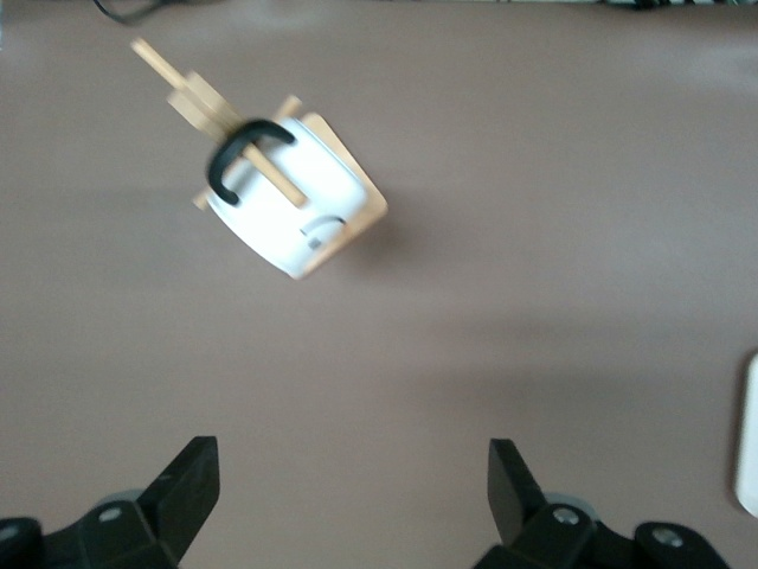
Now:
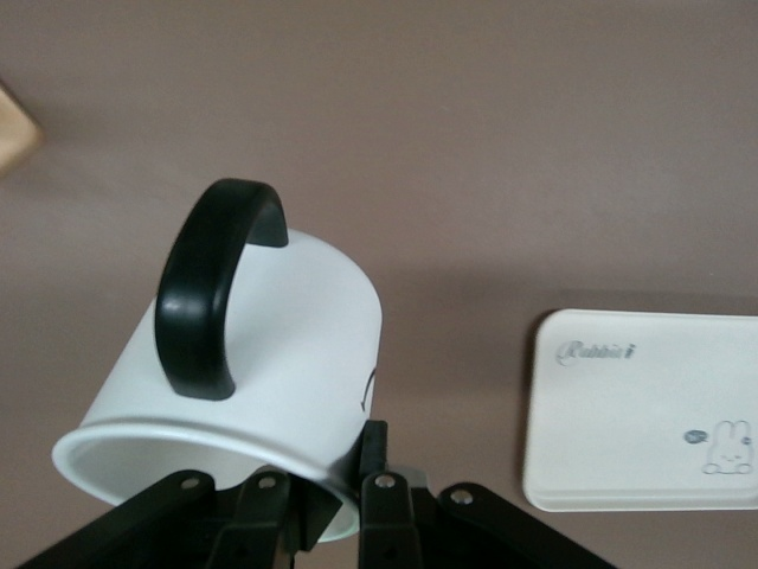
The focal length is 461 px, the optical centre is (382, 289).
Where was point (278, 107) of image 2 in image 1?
[553, 190]
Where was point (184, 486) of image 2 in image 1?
on the gripper
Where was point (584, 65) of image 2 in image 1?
out of view
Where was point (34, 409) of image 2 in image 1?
[365, 402]
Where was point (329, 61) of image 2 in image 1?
[591, 157]
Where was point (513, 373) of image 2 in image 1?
[727, 399]
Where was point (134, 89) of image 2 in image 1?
[453, 178]
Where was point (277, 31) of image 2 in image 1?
[555, 137]
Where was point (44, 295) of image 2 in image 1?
[379, 320]
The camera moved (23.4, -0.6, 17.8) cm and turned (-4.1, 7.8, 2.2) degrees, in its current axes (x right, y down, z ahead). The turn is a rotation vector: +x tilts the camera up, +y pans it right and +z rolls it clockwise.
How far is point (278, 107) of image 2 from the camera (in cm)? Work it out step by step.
Same point in image 1: (553, 190)
Lens distortion: small
Without the rotation = (553, 190) rotated by (4.1, -7.8, -2.2) degrees = (483, 154)
Shift in x = 483 - 278 = 205 px
Pixels from centre = 483 - 382 = 101 px
Depth = (focal length × move right - pixels from centre × move ahead) / shift = (461 × 23.4 - 101 × 17.8) / 205 = (10787.4 - 1797.8) / 205 = 8989.6 / 205 = 43.9 cm
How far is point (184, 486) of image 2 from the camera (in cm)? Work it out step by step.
Same point in image 1: it moves with the camera, so can't triangulate
Depth ≈ 11.3 cm
